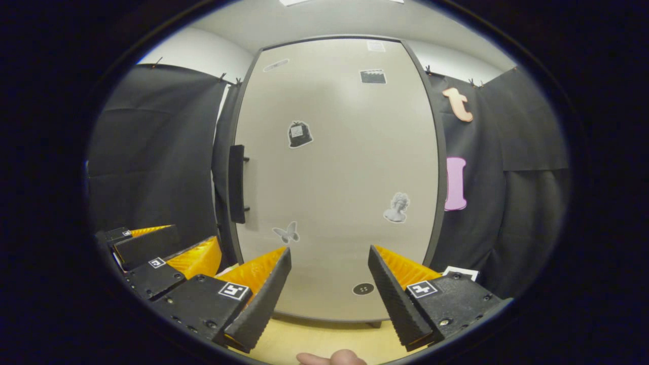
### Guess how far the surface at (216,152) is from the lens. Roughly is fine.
35 in

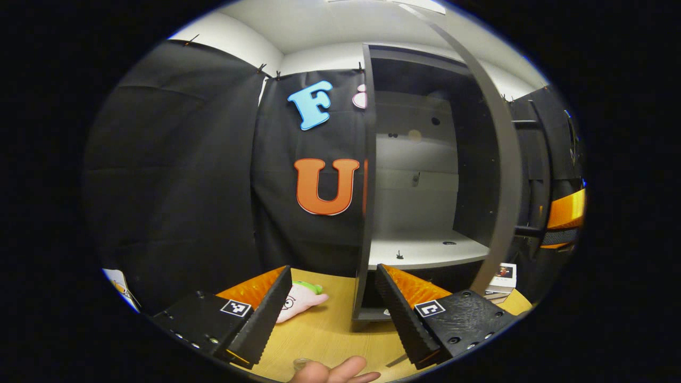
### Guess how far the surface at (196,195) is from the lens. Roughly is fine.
20 in

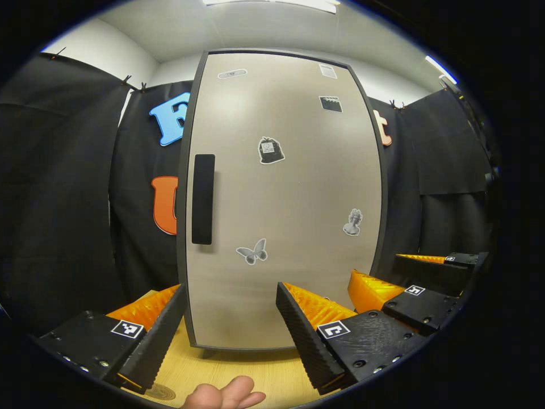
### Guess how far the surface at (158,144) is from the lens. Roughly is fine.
26 in

